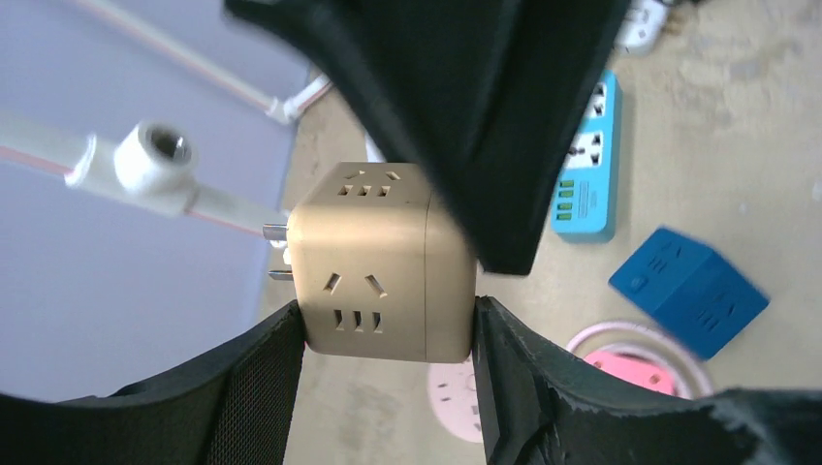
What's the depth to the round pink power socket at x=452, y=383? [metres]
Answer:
0.387 metres
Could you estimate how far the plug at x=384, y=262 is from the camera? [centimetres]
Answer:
12.1 centimetres
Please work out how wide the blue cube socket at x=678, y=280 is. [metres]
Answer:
0.056 metres
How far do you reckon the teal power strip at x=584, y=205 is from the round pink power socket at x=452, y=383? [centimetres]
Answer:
20.0 centimetres
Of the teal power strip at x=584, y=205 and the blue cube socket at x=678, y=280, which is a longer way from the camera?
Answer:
the teal power strip
